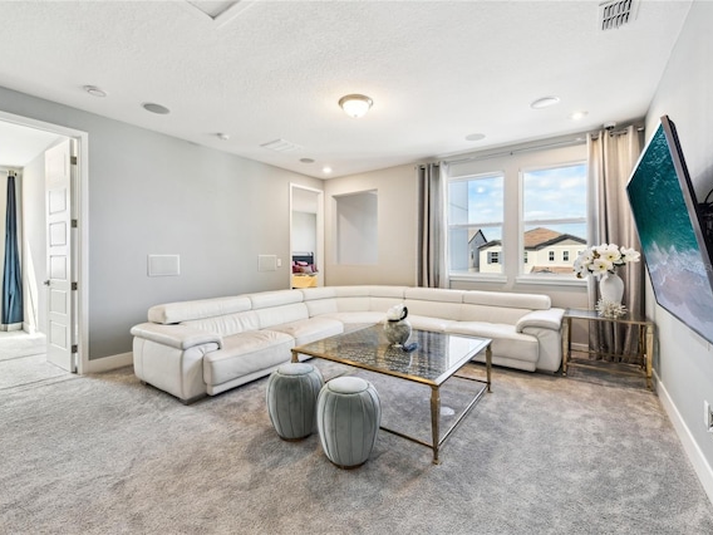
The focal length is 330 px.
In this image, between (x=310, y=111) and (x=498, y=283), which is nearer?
(x=310, y=111)

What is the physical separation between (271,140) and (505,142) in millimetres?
2940

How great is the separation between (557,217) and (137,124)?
200 inches

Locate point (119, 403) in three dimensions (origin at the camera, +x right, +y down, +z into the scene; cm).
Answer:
(-195, 112, 269)

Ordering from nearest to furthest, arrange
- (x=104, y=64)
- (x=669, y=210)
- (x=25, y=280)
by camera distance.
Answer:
1. (x=669, y=210)
2. (x=104, y=64)
3. (x=25, y=280)

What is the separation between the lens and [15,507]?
1552 millimetres

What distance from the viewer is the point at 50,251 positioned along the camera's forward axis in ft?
11.9

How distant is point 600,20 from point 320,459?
3.13 meters

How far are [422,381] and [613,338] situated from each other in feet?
9.48

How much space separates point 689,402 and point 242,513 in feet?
8.68

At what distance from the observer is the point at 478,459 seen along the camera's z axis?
1.99 m

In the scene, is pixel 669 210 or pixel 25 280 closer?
pixel 669 210

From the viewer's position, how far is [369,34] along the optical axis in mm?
2177

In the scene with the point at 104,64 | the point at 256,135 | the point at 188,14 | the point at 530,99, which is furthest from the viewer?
the point at 256,135

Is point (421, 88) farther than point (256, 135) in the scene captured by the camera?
No

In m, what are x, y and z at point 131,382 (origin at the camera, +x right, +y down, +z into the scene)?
(-2.16, 1.10, 3.14)

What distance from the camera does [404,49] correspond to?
2339mm

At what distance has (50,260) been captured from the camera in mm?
3634

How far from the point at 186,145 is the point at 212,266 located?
5.14 feet

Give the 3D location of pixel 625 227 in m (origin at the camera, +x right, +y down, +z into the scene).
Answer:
(2.84, -0.42, 3.62)

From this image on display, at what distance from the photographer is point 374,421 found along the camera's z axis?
1.87 metres

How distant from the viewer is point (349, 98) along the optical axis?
2993 millimetres

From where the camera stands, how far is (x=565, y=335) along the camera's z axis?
3538 mm
